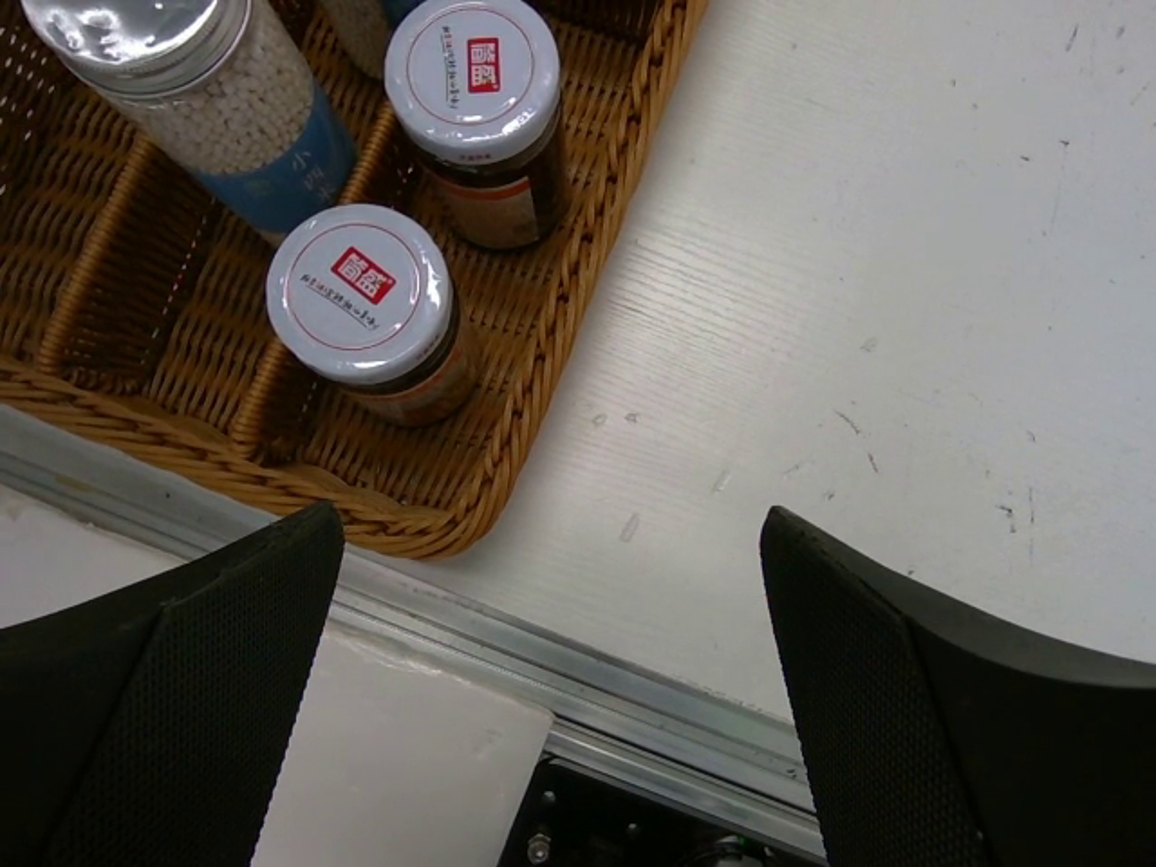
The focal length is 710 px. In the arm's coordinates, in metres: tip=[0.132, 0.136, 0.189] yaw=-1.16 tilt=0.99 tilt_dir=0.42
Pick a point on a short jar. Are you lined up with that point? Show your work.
Short jar: pixel (358, 288)
Going straight down, the gripper lands at: (571, 520)
Gap right in the image ≈ -0.069 m
Gap up in the image ≈ 0.077 m
Image right, in the arm's axes = (cos(yaw), sin(yaw)) = (cos(-1.16), sin(-1.16)) = (0.399, -0.917)
Image up, in the arm's axes = (-sin(yaw), cos(yaw)) = (0.917, 0.399)
Move = gap right · image right + gap up · image up = -0.069 · (0.399, -0.917) + 0.077 · (0.917, 0.399) = (0.043, 0.094) m
Goal = tip + move = (0.132, 0.136) + (0.043, 0.094) = (0.175, 0.230) m
Distance to move = √(0.043² + 0.094²) = 0.103 m
Lined up (within 0.02 m)? 0.103 ≥ 0.02, so no
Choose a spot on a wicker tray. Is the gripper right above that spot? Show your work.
Wicker tray: pixel (138, 344)
Going straight down, the gripper lands at: (571, 520)
Gap right in the image ≈ -0.198 m
Gap up in the image ≈ 0.077 m
Image right, in the arm's axes = (cos(yaw), sin(yaw)) = (cos(-1.16), sin(-1.16)) = (0.399, -0.917)
Image up, in the arm's axes = (-sin(yaw), cos(yaw)) = (0.917, 0.399)
Move = gap right · image right + gap up · image up = -0.198 · (0.399, -0.917) + 0.077 · (0.917, 0.399) = (-0.008, 0.212) m
Goal = tip + move = (0.132, 0.136) + (-0.008, 0.212) = (0.124, 0.348) m
Distance to move = √((-0.008)² + 0.212²) = 0.212 m
Lined up (within 0.02 m)? 0.212 ≥ 0.02, so no
